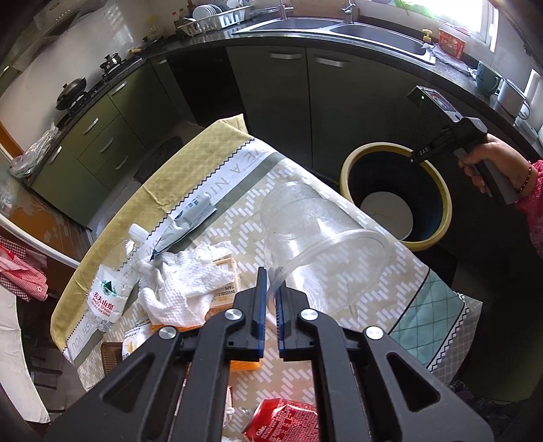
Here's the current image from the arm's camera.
In this photo, of the white crumpled cloth @ (183, 282) and the spot at pixel (282, 326), the one closer to the camera is the spot at pixel (282, 326).
In this photo, of the tape box @ (224, 292) and the bin @ (350, 163), the one closer to the camera is the tape box.
In this photo, of the spot at pixel (403, 276) and the spot at pixel (173, 254), the one closer to the camera is the spot at pixel (403, 276).
In this photo, of the spot at pixel (168, 158) and the grey-blue wrapper @ (190, 218), the one closer to the camera is the grey-blue wrapper @ (190, 218).
In this photo, of the table @ (238, 218) and the spot at pixel (333, 336), the one closer to the camera is the spot at pixel (333, 336).
